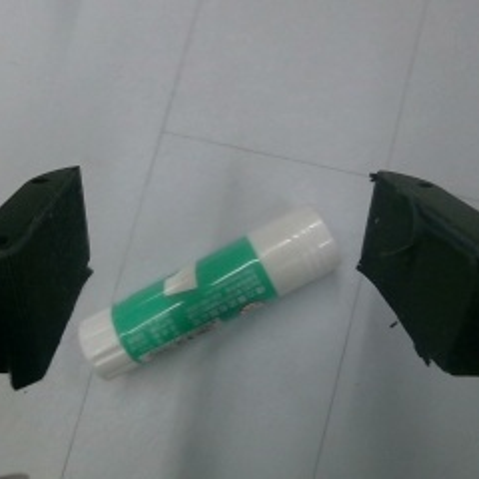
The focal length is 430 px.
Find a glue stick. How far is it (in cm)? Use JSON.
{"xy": [284, 254], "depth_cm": 14.8}
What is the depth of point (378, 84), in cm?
17.3
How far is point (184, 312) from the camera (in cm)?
15.0
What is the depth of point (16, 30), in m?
0.203
